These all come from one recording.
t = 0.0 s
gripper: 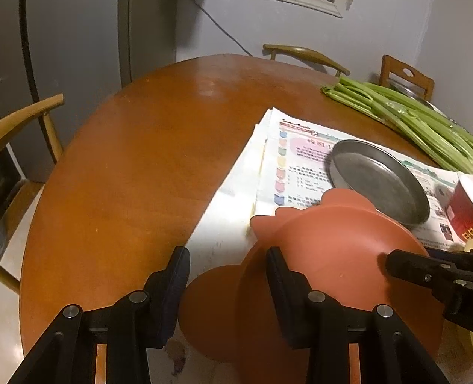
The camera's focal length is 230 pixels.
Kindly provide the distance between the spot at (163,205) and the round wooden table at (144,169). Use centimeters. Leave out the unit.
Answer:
5
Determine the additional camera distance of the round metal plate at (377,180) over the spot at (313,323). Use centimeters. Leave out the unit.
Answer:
18
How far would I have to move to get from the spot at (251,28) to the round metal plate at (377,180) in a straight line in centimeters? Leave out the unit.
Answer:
121
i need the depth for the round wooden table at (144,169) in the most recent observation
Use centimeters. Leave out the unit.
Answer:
21
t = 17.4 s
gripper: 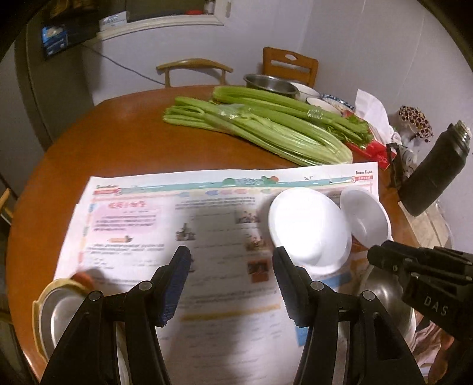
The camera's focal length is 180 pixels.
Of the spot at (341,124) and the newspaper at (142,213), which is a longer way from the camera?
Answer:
spot at (341,124)
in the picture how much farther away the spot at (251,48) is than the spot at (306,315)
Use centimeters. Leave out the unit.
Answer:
86
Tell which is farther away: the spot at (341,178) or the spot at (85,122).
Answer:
spot at (85,122)
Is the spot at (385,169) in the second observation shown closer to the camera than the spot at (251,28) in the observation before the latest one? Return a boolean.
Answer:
True
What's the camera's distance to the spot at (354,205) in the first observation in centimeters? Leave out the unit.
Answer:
15
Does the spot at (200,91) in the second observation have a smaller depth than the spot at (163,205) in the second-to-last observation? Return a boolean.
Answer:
False
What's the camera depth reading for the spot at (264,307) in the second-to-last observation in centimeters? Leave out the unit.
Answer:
11
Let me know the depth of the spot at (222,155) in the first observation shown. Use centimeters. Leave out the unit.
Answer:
24
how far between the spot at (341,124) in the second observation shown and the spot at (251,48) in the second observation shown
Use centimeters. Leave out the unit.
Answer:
110
